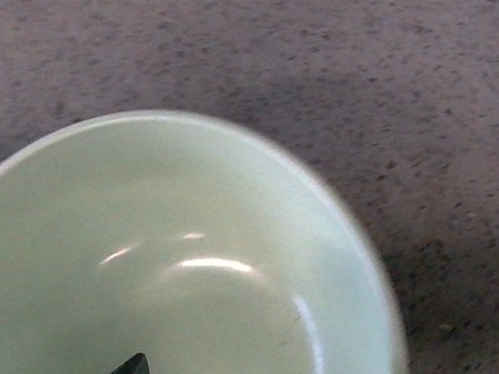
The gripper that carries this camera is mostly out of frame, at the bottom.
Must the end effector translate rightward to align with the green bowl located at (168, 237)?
No.
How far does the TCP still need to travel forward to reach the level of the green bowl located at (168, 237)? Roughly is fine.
6 centimeters more.
